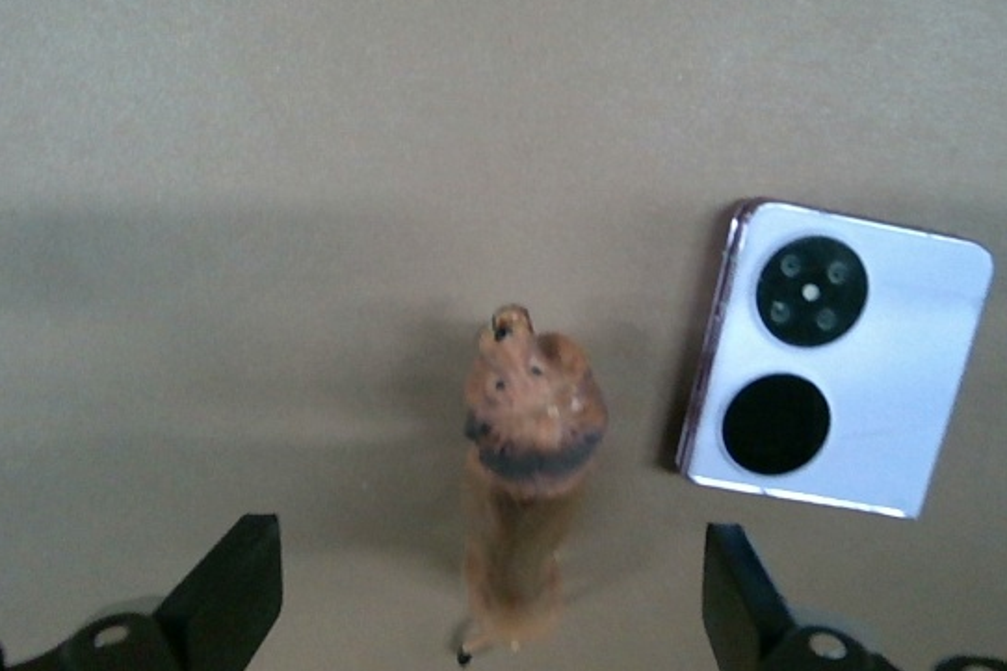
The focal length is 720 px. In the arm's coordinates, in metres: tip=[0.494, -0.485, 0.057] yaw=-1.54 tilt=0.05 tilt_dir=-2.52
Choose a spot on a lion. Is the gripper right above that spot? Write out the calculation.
Lion: pixel (526, 478)
Spot straight below the gripper: (495, 546)
Error right in the image ≈ 0.009 m
Error up in the image ≈ 0.025 m
Image right, in the arm's axes = (cos(yaw), sin(yaw)) = (cos(-1.54), sin(-1.54)) = (0.031, -1.000)
Image up, in the arm's axes = (-sin(yaw), cos(yaw)) = (1.000, 0.031)
Move = error right × image right + error up × image up = 0.009 × (0.031, -1.000) + 0.025 × (1.000, 0.031) = (0.025, -0.008) m
New position = tip + move = (0.494, -0.485) + (0.025, -0.008) = (0.519, -0.493) m
Length of the move = √(0.025² + (-0.008)²) = 0.026 m
Lined up (within 0.02 m)? 0.026 ≥ 0.02, so no
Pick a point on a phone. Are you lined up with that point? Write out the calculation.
Phone: pixel (840, 355)
Spot straight below the gripper: (495, 546)
Error right in the image ≈ 0.096 m
Error up in the image ≈ 0.038 m
Image right, in the arm's axes = (cos(yaw), sin(yaw)) = (cos(-1.54), sin(-1.54)) = (0.031, -1.000)
Image up, in the arm's axes = (-sin(yaw), cos(yaw)) = (1.000, 0.031)
Move = error right × image right + error up × image up = 0.096 × (0.031, -1.000) + 0.038 × (1.000, 0.031) = (0.041, -0.095) m
New position = tip + move = (0.494, -0.485) + (0.041, -0.095) = (0.535, -0.580) m
Length of the move = √(0.041² + (-0.095)²) = 0.103 m
Lined up (within 0.02 m)? 0.103 ≥ 0.02, so no
